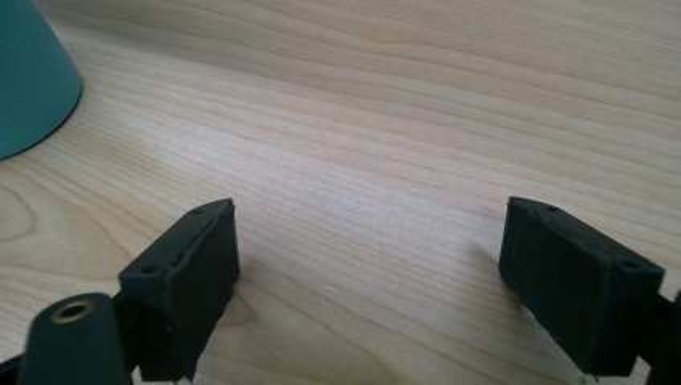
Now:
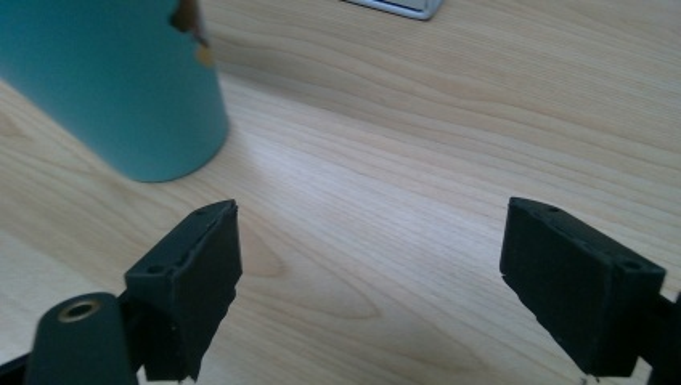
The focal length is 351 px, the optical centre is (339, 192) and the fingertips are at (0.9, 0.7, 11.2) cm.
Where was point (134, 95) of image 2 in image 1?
out of view
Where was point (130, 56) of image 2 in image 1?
out of view
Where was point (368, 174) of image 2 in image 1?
[256, 137]
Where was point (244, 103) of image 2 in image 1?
[108, 62]
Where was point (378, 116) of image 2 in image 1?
[275, 68]
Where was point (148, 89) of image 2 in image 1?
out of view
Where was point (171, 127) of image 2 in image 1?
out of view
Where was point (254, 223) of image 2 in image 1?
[104, 210]
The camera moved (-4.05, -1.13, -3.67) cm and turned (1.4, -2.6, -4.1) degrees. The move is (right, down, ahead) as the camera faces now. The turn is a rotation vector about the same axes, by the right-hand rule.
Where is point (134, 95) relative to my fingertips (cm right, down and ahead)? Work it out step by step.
Match in image 1: out of view, so can't triangulate
Depth ≈ 13.2 cm
Right of the camera = (x - centre x) * depth / focal length = (134 - 339) * 13.2 / 351 = -7.7 cm
Down from the camera = (y - centre y) * depth / focal length = (95 - 192) * 13.2 / 351 = -3.6 cm
From the fingertips = (right, down, depth) - fingertips = (-7.7, -3.6, 13.2) - (0.9, 0.7, 11.2) = (-8.6, -4.3, 2.0) cm
Between the fingers? no
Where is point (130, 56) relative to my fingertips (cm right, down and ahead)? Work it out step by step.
Match in image 1: out of view, so can't triangulate
Depth ≈ 12.0 cm
Right of the camera = (x - centre x) * depth / focal length = (130 - 339) * 12.0 / 351 = -7.1 cm
Down from the camera = (y - centre y) * depth / focal length = (56 - 192) * 12.0 / 351 = -4.6 cm
From the fingertips = (right, down, depth) - fingertips = (-7.1, -4.6, 12.0) - (0.9, 0.7, 11.2) = (-8.0, -5.3, 0.8) cm
Between the fingers? no
